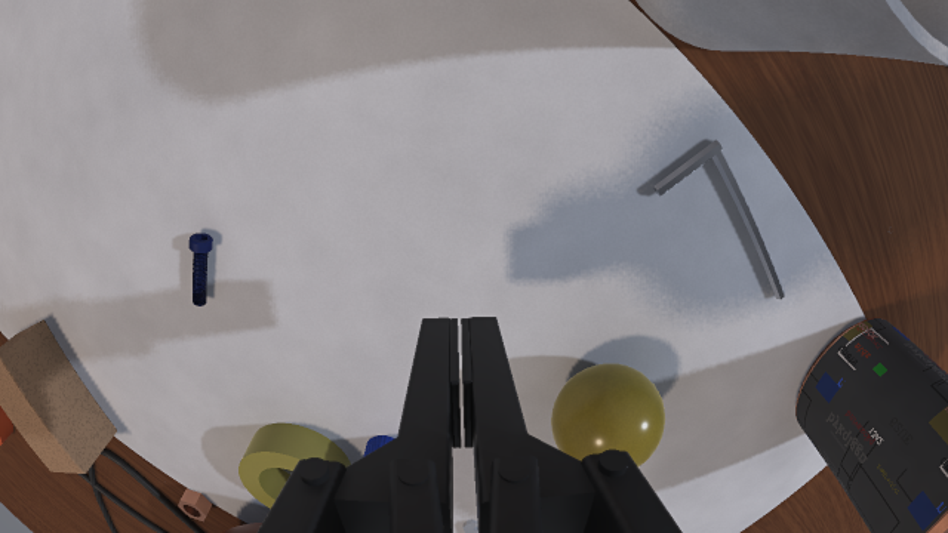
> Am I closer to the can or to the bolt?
bolt
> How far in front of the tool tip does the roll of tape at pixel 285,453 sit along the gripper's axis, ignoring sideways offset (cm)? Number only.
3.3
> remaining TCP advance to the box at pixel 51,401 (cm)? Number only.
3.1
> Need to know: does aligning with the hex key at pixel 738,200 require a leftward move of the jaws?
No.
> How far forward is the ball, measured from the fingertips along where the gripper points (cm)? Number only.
1.1
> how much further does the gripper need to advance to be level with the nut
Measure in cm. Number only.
5.0
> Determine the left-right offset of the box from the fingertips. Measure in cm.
22.4 left
